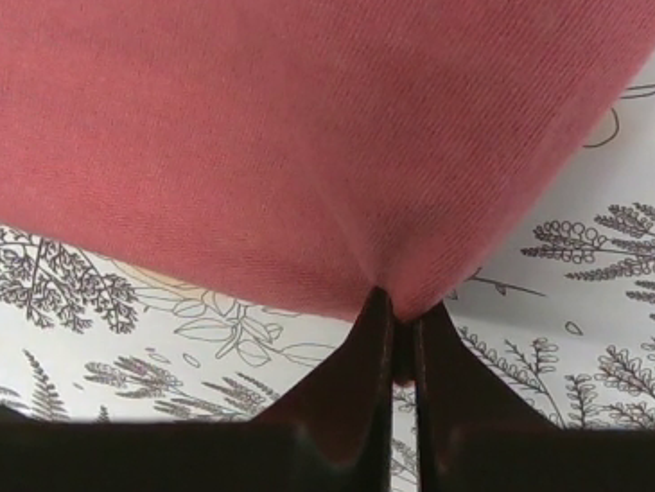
(1) Along the viewing direction, how far away is point (650, 207) (inches)? Just the number.
Solution: 4.7
(2) Along the viewing direction, how far away is point (282, 189) (inches)? Just the number.
Solution: 5.4
(3) Along the viewing direction, how far away is point (614, 160) (inches)? Just the number.
Solution: 4.5
(4) Along the viewing direction, how far away is point (223, 149) (inches)? Just the number.
Solution: 5.4
